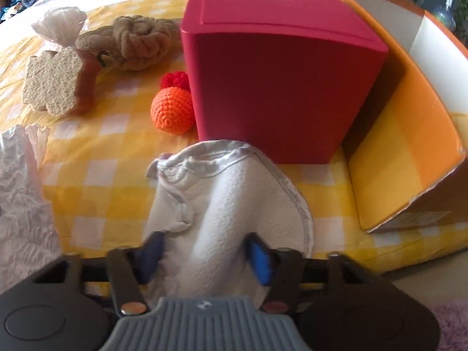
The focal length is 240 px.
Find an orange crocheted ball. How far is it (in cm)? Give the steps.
Pixel: (172, 114)
Edge pixels: (168, 87), (175, 134)
Size in the image = √((175 − 168)² + (134 − 87)²) = 48 px
Physical size ≈ 3.8 cm
Distance = focal length × physical size / size in the image = 240 × 3.8 / 48 = 19.0 cm
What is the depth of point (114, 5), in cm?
39.1
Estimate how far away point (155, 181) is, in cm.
18.1
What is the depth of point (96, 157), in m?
0.20
